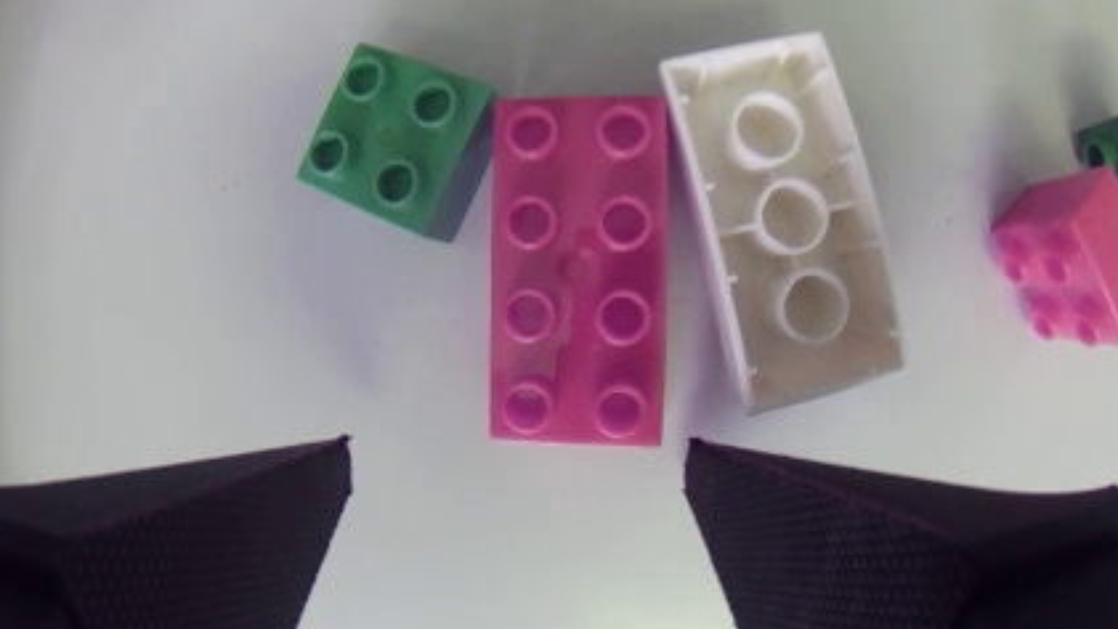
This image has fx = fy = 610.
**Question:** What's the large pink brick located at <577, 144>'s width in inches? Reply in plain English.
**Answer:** The large pink brick located at <577, 144>: about 1 inch.

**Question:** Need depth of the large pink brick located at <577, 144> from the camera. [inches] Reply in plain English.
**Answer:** That's 4 inches.

